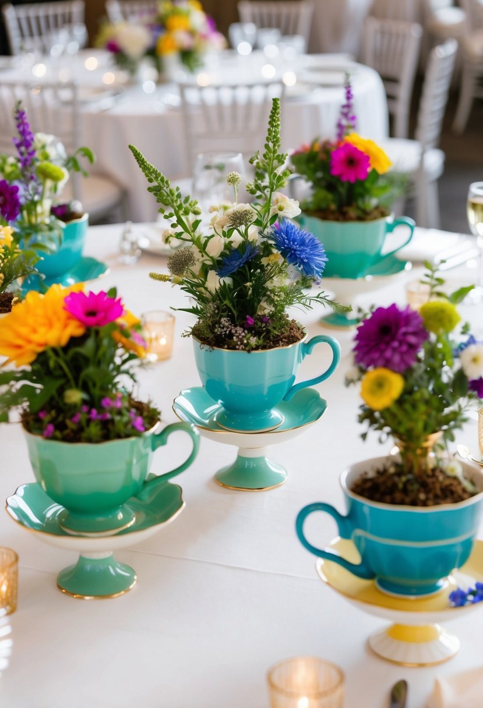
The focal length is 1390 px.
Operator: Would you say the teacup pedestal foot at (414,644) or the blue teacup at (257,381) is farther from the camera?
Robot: the blue teacup
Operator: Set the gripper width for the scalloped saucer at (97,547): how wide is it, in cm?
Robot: 13.2 centimetres
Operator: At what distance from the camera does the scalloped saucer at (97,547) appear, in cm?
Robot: 108.2 centimetres
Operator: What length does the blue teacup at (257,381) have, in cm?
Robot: 12.3 centimetres
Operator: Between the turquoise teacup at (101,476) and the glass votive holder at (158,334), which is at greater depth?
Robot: the glass votive holder
